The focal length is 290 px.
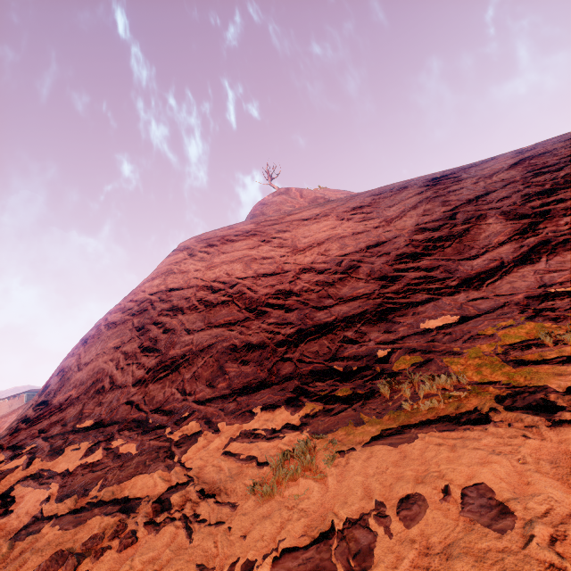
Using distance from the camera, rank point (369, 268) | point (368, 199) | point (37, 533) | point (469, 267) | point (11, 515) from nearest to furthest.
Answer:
point (37, 533) → point (11, 515) → point (469, 267) → point (369, 268) → point (368, 199)

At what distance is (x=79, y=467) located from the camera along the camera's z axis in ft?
11.9

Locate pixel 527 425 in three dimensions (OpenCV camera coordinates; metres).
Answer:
(1.60, 0.92, 1.89)

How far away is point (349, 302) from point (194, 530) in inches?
175

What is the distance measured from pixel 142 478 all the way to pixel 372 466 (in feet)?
8.15

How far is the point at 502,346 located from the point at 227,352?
419cm

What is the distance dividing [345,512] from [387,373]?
6.40 ft

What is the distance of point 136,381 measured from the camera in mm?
5680

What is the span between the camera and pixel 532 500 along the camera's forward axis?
1340 millimetres

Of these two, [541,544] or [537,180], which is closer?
[541,544]

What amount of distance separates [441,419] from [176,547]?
2109 millimetres

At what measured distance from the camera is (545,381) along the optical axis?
2254 millimetres

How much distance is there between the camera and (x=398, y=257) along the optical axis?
21.9ft

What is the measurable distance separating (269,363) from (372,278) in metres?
3.05

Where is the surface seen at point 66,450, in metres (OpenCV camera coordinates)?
(-3.31, 2.48, 4.31)

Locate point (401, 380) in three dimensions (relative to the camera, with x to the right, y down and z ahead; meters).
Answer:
(1.23, 1.01, 3.04)

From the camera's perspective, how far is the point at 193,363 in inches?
215

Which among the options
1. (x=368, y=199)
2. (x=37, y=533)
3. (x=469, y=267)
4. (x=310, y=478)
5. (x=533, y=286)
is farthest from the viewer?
(x=368, y=199)

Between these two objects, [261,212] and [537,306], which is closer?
[537,306]

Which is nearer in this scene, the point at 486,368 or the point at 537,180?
the point at 486,368

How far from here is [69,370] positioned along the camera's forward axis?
23.5ft

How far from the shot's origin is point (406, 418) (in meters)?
2.43

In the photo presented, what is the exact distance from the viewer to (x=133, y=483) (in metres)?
2.98
